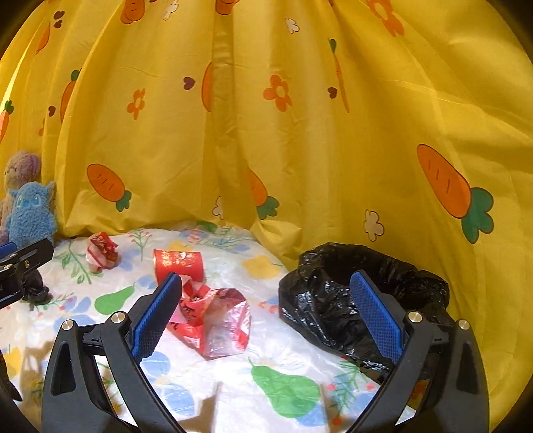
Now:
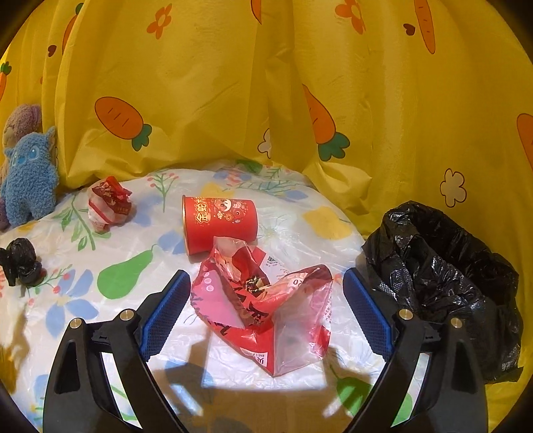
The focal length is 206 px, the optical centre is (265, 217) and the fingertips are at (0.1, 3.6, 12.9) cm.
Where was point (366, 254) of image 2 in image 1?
[280, 285]
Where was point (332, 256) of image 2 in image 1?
[261, 290]
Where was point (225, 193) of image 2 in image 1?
[185, 248]
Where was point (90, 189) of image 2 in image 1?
[88, 240]
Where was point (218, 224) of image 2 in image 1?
[176, 267]
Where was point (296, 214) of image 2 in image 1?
[236, 262]
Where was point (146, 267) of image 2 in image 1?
[129, 296]
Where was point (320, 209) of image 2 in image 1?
[257, 257]
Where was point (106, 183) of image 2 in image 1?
[100, 236]
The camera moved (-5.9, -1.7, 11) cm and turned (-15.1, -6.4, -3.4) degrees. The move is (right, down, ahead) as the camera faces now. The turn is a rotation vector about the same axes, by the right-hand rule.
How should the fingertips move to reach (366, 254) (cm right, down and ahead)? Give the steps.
Match in image 1: (280, 285)
Lens distortion: too large to triangulate
Estimated depth: about 21.1 cm
Right of the camera: about 11.5 cm
Down from the camera: about 4.1 cm
From the fingertips = (right, down, depth) - fingertips = (11.5, 4.1, 21.1) - (0.1, 3.6, 12.9) = (11.4, 0.5, 8.2) cm
Would closing now pinch that exact spot? no
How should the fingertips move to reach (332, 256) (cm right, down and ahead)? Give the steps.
Match in image 1: (261, 290)
Lens distortion: too large to triangulate
Estimated depth: about 25.2 cm
Right of the camera: about 8.7 cm
Down from the camera: about 5.0 cm
From the fingertips = (right, down, depth) - fingertips = (8.7, 5.0, 25.2) - (0.1, 3.6, 12.9) = (8.6, 1.4, 12.3) cm
Would closing now pinch that exact spot? no
